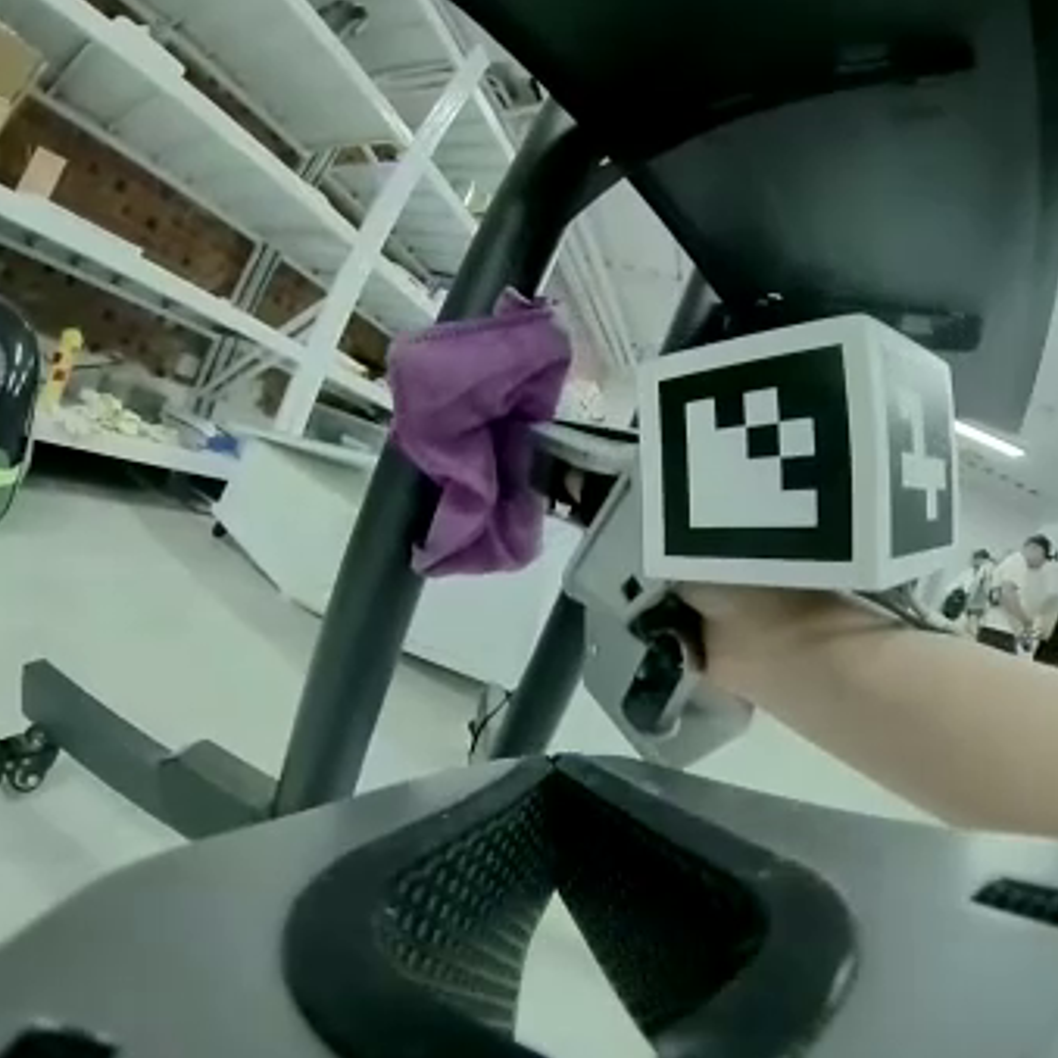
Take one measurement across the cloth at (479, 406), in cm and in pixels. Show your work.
Real size: about 13.1 cm
Endpoints: (479, 316), (479, 572)
Size in the image = 572 - 316 = 256 px
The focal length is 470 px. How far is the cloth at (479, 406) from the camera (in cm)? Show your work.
Depth = focal length * real size / size in the image = 470 * 13.1 / 256 = 24.1 cm
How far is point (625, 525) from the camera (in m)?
0.15
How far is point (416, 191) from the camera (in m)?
1.69
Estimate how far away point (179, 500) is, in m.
1.32
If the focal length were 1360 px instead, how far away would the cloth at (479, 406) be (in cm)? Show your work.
Depth = focal length * real size / size in the image = 1360 * 13.1 / 256 = 69.6 cm
